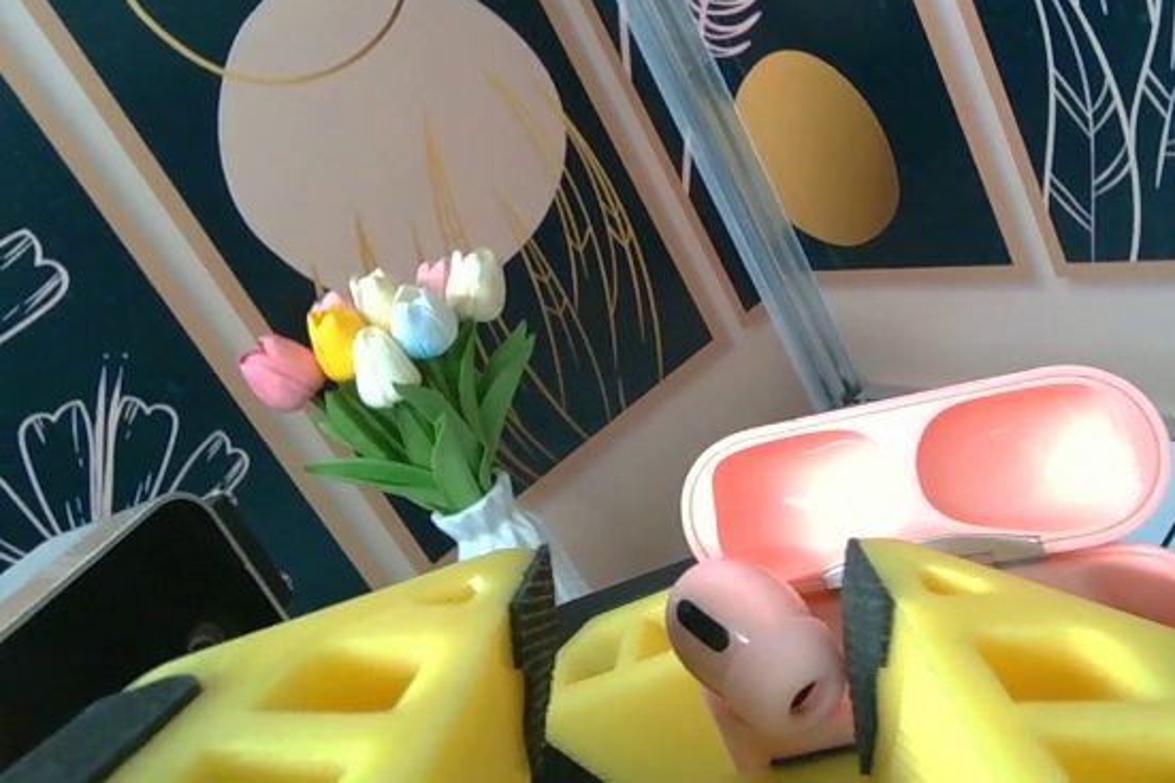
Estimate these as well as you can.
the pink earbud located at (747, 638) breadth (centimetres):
1.5
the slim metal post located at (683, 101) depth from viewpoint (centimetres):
74.8
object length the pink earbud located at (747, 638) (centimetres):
2.2
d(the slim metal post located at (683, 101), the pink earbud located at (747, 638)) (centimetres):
68.3
